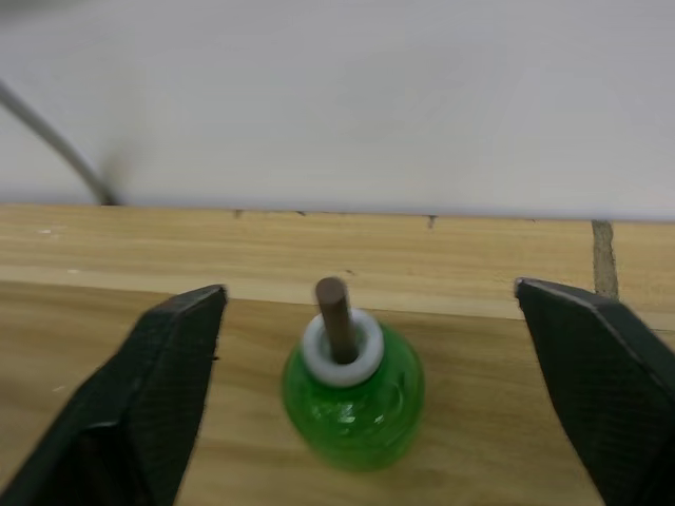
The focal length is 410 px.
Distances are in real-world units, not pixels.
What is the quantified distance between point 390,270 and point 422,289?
18mm

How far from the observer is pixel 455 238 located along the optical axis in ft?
0.65

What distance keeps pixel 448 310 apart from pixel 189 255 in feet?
0.43

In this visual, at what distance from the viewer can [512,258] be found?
186 mm

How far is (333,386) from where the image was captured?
4.25 inches

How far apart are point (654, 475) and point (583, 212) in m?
0.16

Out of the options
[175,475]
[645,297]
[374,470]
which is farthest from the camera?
[645,297]

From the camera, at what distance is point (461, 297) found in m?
0.17

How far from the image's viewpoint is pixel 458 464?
0.13 m

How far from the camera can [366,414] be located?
112 mm

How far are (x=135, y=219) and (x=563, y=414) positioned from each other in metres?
0.23

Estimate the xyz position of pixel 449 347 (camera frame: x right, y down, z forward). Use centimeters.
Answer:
(4.3, 3.7, 15.8)

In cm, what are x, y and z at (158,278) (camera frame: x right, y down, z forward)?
(-9.0, 1.4, 20.6)

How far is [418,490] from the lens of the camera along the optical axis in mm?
127

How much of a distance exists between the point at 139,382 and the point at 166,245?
0.17 metres

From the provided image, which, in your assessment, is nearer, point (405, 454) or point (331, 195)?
point (405, 454)

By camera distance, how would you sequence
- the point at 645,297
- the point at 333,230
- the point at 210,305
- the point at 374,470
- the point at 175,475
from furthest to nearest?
1. the point at 333,230
2. the point at 645,297
3. the point at 374,470
4. the point at 210,305
5. the point at 175,475

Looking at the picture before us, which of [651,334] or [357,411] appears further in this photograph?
[357,411]

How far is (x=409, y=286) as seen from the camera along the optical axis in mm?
183

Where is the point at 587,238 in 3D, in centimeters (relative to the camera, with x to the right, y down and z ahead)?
(11.6, -0.6, 18.9)

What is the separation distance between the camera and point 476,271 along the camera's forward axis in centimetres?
18.4

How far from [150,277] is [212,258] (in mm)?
32

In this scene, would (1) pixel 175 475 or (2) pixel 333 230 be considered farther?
(2) pixel 333 230
